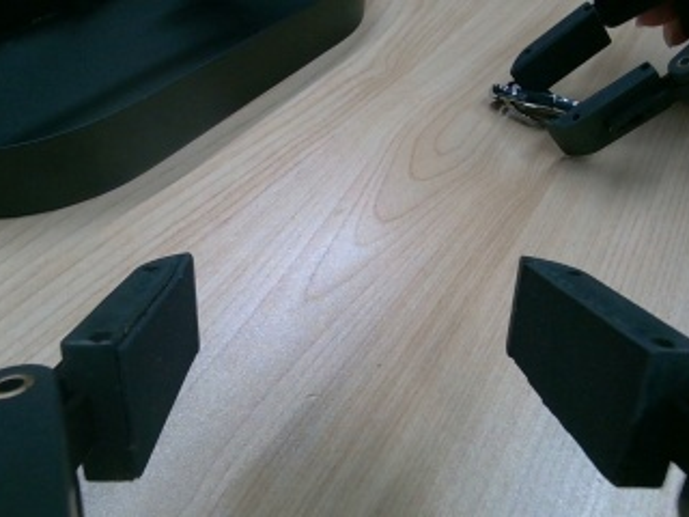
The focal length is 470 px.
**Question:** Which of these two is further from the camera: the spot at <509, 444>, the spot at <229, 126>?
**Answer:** The spot at <229, 126>.

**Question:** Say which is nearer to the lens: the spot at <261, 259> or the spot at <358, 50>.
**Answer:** The spot at <261, 259>.

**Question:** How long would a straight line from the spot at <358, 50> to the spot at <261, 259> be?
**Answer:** Roughly 15.8 cm.

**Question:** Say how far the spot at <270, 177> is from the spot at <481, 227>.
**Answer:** Roughly 8.6 cm.

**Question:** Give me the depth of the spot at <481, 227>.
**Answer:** Roughly 18.3 cm.

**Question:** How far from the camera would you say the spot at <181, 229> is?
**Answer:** Roughly 17.2 cm.

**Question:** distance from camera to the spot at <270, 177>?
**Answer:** Roughly 19.3 cm.

